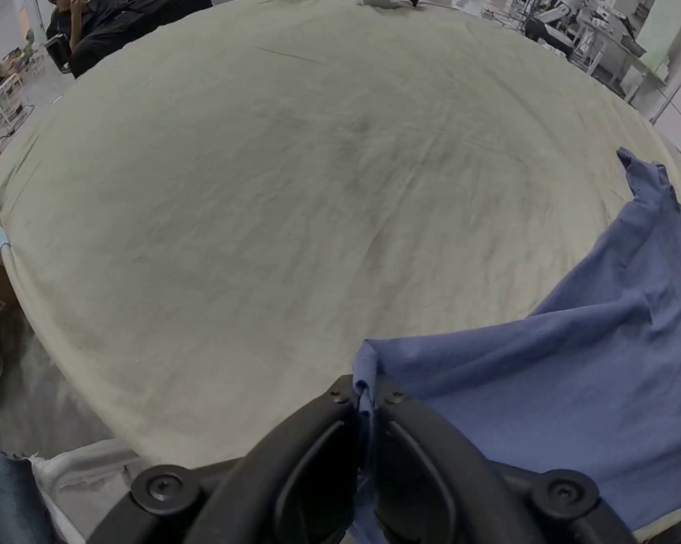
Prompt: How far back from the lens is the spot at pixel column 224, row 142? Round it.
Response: 8 inches

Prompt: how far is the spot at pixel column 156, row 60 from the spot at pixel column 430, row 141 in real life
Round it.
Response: 17 inches

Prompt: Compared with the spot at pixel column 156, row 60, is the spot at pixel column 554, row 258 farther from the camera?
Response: no

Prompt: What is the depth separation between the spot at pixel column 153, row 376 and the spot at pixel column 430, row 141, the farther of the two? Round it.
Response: 3 inches

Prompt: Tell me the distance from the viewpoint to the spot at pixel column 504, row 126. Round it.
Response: 9 inches

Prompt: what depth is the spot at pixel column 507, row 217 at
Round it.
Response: 7 inches

